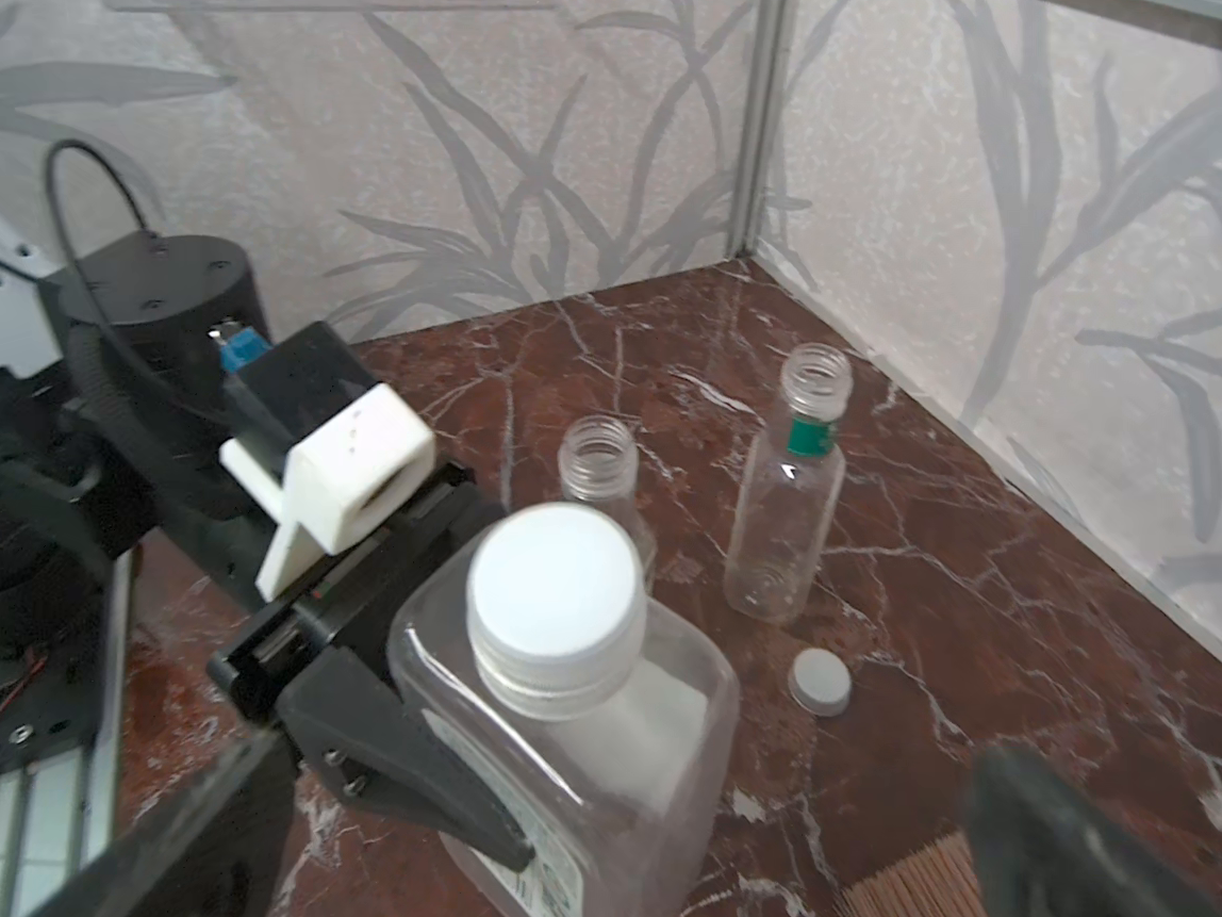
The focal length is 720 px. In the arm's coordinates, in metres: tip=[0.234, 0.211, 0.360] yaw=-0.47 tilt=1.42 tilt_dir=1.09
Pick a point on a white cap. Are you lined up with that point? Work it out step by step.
White cap: at (556, 590)
Going straight down, the gripper lands: below the image
Error right in the image ≈ -0.014 m
Error up in the image ≈ 0.051 m
Image right, in the arm's axes = (cos(yaw), sin(yaw)) = (cos(-0.47), sin(-0.47)) = (0.892, -0.453)
Image up, in the arm's axes = (-sin(yaw), cos(yaw)) = (0.453, 0.892)
Move = error right × image right + error up × image up = -0.014 × (0.892, -0.453) + 0.051 × (0.453, 0.892) = (0.011, 0.052) m
Goal = tip + move = (0.234, 0.211) + (0.011, 0.052) = (0.245, 0.263) m
Distance to move = √(0.011² + 0.052²) = 0.053 m
Lined up (within 0.02 m)? 0.053 ≥ 0.02, so no
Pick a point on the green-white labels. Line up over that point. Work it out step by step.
Green-white labels: at (811, 438)
Going straight down, the gripper lands: below the image
Error right in the image ≈ 0.123 m
Error up in the image ≈ 0.288 m
Image right, in the arm's axes = (cos(yaw), sin(yaw)) = (cos(-0.47), sin(-0.47)) = (0.892, -0.453)
Image up, in the arm's axes = (-sin(yaw), cos(yaw)) = (0.453, 0.892)
Move = error right × image right + error up × image up = 0.123 × (0.892, -0.453) + 0.288 × (0.453, 0.892) = (0.240, 0.201) m
Goal = tip + move = (0.234, 0.211) + (0.240, 0.201) = (0.474, 0.412) m
Distance to move = √(0.240² + 0.201²) = 0.313 m
Lined up before the move (within 0.02 m)? 0.313 ≥ 0.02, so no
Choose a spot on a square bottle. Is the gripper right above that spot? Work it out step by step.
Square bottle: at (620, 779)
Going straight down, the gripper lands: below the image
Error right in the image ≈ 0.002 m
Error up in the image ≈ 0.031 m
Image right, in the arm's axes = (cos(yaw), sin(yaw)) = (cos(-0.47), sin(-0.47)) = (0.892, -0.453)
Image up, in the arm's axes = (-sin(yaw), cos(yaw)) = (0.453, 0.892)
Move = error right × image right + error up × image up = 0.002 × (0.892, -0.453) + 0.031 × (0.453, 0.892) = (0.016, 0.027) m
Goal = tip + move = (0.234, 0.211) + (0.016, 0.027) = (0.250, 0.238) m
Distance to move = √(0.016² + 0.027²) = 0.031 m
Lined up (within 0.02 m)? 0.031 ≥ 0.02, so no
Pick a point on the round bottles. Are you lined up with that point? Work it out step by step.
Round bottles: at (790, 512)
Going straight down, the gripper lands: below the image
Error right in the image ≈ 0.120 m
Error up in the image ≈ 0.283 m
Image right, in the arm's axes = (cos(yaw), sin(yaw)) = (cos(-0.47), sin(-0.47)) = (0.892, -0.453)
Image up, in the arm's axes = (-sin(yaw), cos(yaw)) = (0.453, 0.892)
Move = error right × image right + error up × image up = 0.120 × (0.892, -0.453) + 0.283 × (0.453, 0.892) = (0.235, 0.198) m
Goal = tip + move = (0.234, 0.211) + (0.235, 0.198) = (0.469, 0.409) m
Distance to move = √(0.235² + 0.198²) = 0.307 m
Lined up (within 0.02 m)? 0.307 ≥ 0.02, so no
